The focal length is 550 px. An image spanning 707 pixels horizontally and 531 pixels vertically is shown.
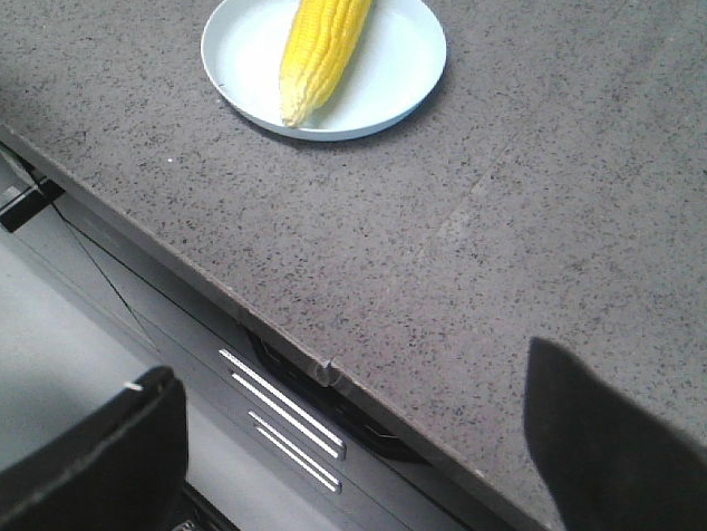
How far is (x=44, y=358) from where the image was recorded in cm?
106.9

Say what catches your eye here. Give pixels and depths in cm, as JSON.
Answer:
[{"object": "corn", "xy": [320, 47], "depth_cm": 37.3}, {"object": "plate", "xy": [403, 64], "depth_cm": 42.8}]

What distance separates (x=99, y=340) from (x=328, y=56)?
2.980 ft

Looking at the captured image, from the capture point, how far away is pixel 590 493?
93mm

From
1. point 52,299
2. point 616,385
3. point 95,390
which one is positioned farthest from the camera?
point 52,299

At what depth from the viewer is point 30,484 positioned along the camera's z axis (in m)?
0.073

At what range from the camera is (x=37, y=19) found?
1.449 ft

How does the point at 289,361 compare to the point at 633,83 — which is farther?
the point at 633,83

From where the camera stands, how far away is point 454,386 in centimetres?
30.6

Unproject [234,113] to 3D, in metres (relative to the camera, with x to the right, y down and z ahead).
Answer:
(-0.087, -0.112, 0.401)

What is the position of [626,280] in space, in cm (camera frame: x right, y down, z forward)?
(16.9, 0.9, 34.5)

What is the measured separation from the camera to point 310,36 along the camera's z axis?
375 millimetres

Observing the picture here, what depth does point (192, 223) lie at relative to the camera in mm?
351

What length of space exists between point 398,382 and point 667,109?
30.5 centimetres

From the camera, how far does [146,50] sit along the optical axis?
43.0 centimetres

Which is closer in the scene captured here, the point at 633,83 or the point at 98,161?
the point at 98,161

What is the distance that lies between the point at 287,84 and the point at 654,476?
339mm

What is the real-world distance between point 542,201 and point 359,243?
0.130 m
